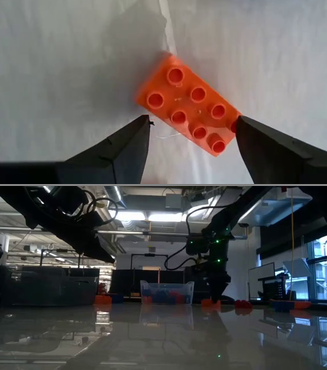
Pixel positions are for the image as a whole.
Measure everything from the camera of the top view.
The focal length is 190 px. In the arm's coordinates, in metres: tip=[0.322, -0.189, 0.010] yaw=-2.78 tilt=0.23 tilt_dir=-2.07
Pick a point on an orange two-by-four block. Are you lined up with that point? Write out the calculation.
Orange two-by-four block: at (189, 110)
Spot straight below the gripper: (189, 124)
Error right in the picture ≈ -0.002 m
Error up in the picture ≈ 0.011 m
Picture right, in the arm's axes = (cos(yaw), sin(yaw)) = (cos(-2.78), sin(-2.78)) = (-0.935, -0.354)
Picture up, in the arm's axes = (-sin(yaw), cos(yaw)) = (0.354, -0.935)
Move = error right × picture right + error up × picture up = -0.002 × (-0.935, -0.354) + 0.011 × (0.354, -0.935) = (0.006, -0.010) m
New position = tip + move = (0.322, -0.189) + (0.006, -0.010) = (0.328, -0.199) m
Distance to move = √(0.006² + (-0.010)²) = 0.012 m
Lined up (within 0.02 m)? 0.012 < 0.02, so yes
